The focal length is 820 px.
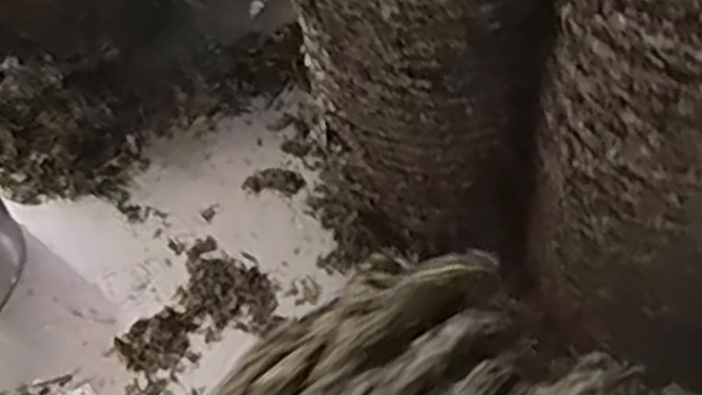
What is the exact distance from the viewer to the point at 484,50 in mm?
527

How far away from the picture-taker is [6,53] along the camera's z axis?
0.909 m

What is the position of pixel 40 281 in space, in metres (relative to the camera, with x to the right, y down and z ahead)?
(-0.264, 0.072, 0.717)

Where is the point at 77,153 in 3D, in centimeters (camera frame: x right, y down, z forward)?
(-26.4, -4.3, 81.2)

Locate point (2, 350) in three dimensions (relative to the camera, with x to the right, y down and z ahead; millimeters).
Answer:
(-280, 123, 677)

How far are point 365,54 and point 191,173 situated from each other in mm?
308

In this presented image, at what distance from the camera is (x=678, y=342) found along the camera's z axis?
0.564 meters

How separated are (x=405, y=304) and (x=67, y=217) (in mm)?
529

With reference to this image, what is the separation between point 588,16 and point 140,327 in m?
0.433

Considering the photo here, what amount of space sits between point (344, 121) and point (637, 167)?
241mm

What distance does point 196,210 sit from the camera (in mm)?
764

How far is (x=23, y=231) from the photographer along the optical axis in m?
0.751

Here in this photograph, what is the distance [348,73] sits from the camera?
57.4cm

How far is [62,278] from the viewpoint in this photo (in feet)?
2.351

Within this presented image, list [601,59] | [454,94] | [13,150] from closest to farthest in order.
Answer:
1. [601,59]
2. [454,94]
3. [13,150]

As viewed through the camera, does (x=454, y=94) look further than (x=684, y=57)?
Yes

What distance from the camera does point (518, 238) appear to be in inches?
26.04

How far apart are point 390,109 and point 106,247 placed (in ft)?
1.024

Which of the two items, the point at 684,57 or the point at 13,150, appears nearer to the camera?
the point at 684,57

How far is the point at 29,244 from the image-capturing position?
74.6cm

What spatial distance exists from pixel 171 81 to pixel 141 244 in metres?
0.208

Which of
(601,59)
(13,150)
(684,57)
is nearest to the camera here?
(684,57)
